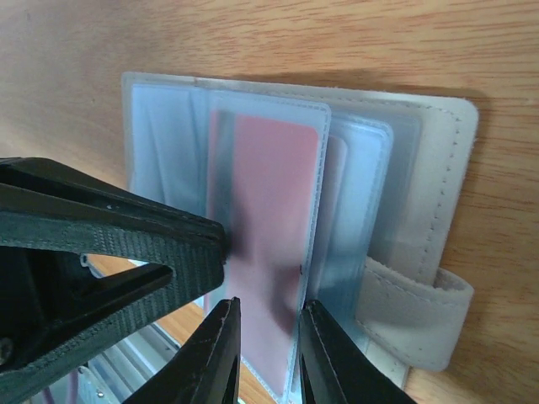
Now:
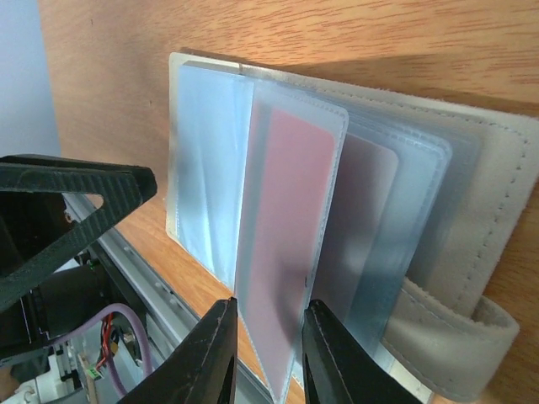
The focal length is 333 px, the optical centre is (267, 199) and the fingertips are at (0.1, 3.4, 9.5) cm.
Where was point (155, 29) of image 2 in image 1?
[97, 28]
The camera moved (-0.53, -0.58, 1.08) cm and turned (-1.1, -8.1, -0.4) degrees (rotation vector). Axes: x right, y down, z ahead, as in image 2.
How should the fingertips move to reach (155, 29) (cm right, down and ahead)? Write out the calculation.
In image 1: (97, 28)
Lens distortion: small
Corrected for the turn = (97, 28) rotated by (1.1, 8.1, 0.4) degrees = (153, 29)
Disparity in x = 153 - 155 = -2 px, too small to triangulate
Estimated depth ~ 18.4 cm
Right of the camera ~ -6.3 cm
Down from the camera ~ -9.5 cm
Offset = (right, down, depth) - fingertips = (-6.3, -9.5, 18.4) - (0.1, 3.4, 9.5) = (-6.4, -12.9, 8.9) cm
Is that point where the fingertips would close? no
